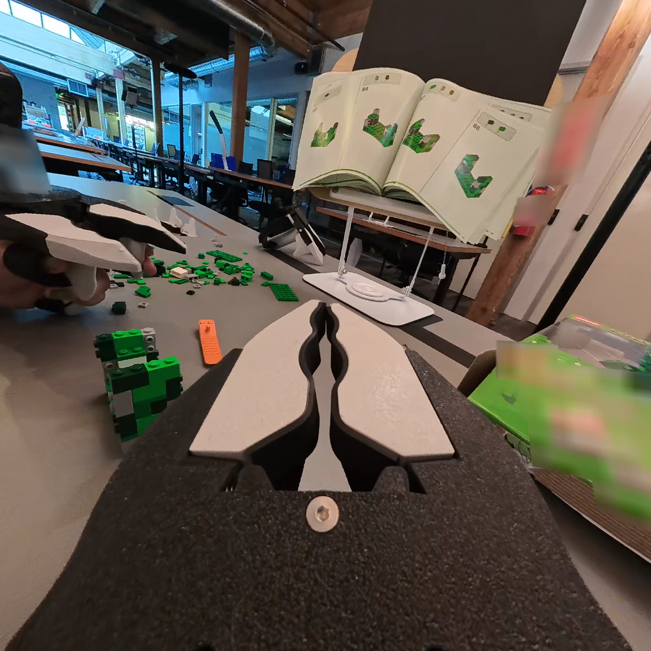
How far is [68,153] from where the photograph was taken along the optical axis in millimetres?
2130

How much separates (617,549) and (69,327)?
0.457 m

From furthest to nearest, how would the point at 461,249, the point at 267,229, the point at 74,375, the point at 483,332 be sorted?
1. the point at 461,249
2. the point at 267,229
3. the point at 483,332
4. the point at 74,375

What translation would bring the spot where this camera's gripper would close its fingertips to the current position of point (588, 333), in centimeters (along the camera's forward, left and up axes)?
(17.5, -30.6, -1.9)

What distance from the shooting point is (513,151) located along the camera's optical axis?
380 millimetres

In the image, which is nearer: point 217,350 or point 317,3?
point 217,350

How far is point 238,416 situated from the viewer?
0.234ft

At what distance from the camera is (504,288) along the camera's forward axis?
2.160m

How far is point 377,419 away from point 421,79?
20.86 inches

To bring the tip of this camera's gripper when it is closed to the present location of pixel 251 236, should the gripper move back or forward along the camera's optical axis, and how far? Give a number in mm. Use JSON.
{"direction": "forward", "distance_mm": 768}

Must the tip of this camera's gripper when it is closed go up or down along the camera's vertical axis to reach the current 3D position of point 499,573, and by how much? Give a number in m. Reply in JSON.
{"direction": "down", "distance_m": 0.048}

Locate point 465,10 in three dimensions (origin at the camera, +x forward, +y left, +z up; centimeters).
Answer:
(38.6, -19.7, 44.5)

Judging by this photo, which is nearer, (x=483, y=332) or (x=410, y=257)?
(x=483, y=332)

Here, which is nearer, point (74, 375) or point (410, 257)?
point (74, 375)

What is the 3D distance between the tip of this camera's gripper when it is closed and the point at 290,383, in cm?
6.8

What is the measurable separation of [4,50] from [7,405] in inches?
313.84

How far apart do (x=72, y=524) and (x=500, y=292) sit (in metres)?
2.579

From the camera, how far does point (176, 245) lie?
23.4cm

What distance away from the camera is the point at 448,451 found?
0.064 metres

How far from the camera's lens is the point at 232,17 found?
12.145ft

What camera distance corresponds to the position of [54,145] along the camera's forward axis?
2.382 metres

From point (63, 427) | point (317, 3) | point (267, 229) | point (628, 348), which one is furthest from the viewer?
point (317, 3)

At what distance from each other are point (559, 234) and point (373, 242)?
88.39 inches

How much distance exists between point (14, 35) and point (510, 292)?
8522 millimetres

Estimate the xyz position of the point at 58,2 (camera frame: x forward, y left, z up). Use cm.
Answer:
(431.4, 421.2, 509.6)

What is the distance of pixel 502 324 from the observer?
9.735 feet

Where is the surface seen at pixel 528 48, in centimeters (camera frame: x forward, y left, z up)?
(37.0, -27.5, 37.5)
